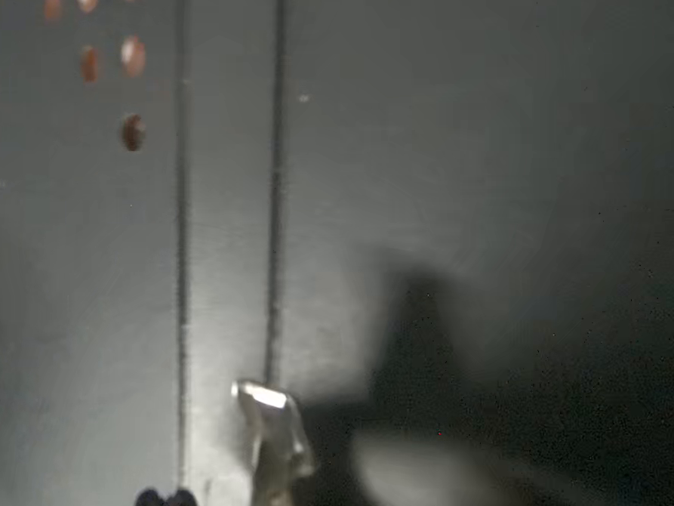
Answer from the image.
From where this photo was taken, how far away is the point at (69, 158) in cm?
11.7 cm or so.
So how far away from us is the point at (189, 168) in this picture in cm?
I'd say 9.9 cm.
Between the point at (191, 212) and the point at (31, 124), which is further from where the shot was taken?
The point at (31, 124) is more distant.
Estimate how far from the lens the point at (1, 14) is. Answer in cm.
12.5 cm from the camera.
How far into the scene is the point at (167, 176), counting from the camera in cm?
Depth: 10.2 cm.
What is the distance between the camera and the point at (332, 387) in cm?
Its depth is about 9.2 cm.
